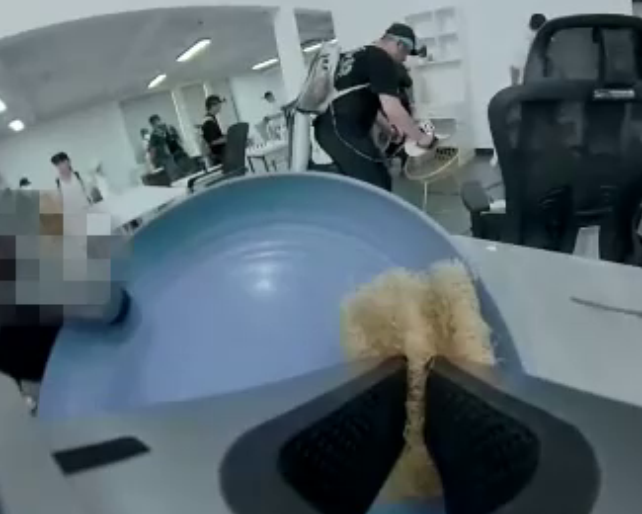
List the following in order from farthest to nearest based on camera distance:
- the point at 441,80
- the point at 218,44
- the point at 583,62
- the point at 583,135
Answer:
the point at 218,44
the point at 441,80
the point at 583,135
the point at 583,62

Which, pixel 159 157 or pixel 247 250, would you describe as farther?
pixel 159 157

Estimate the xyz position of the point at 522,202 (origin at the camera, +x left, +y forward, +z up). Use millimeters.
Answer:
(-503, 621, 129)

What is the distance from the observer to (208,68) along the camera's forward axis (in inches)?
192.55

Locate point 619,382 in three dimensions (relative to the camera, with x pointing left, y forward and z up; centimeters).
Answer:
(-31.2, 21.4, -16.1)

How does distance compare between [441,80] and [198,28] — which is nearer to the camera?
[441,80]

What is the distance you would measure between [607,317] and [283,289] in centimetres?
41.6

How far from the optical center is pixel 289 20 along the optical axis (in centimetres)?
314.8

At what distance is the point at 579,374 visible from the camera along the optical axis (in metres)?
0.248

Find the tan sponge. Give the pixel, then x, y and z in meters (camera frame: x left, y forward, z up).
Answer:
[417,317], at (-0.035, 0.107, -0.023)

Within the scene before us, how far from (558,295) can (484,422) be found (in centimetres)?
41.2

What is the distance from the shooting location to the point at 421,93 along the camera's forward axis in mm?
3062

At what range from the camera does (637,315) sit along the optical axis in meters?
0.256

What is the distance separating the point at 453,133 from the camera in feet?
9.642

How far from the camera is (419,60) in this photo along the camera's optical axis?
285.1 centimetres

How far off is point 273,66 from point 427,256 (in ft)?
19.277

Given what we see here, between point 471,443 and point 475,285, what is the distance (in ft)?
0.188

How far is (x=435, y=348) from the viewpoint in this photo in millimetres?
104
